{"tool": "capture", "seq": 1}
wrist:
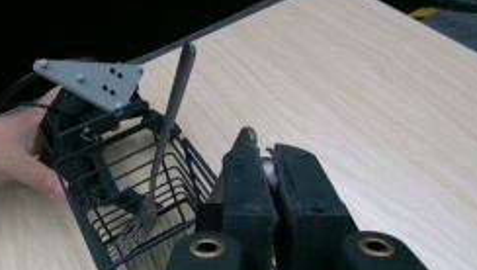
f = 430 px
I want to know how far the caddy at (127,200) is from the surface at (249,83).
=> roughly 21.6 cm
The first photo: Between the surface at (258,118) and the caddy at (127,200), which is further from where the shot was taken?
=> the surface at (258,118)
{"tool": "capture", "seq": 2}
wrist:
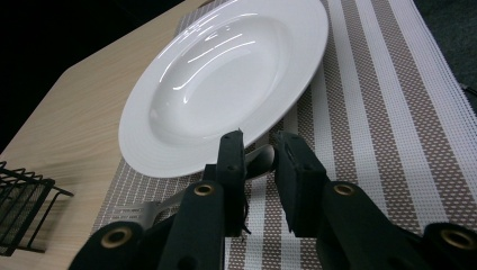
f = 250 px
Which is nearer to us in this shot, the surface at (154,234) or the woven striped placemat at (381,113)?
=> the surface at (154,234)
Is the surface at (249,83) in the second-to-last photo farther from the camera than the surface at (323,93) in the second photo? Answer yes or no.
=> yes
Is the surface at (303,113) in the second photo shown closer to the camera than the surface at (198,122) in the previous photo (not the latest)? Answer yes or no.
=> yes
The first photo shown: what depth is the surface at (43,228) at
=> roughly 39.8 cm
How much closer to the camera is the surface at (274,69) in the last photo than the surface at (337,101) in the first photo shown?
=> 26.9 cm
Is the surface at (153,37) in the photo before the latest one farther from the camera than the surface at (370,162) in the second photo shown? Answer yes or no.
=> yes
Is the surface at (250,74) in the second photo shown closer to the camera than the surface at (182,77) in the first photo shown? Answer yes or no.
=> yes
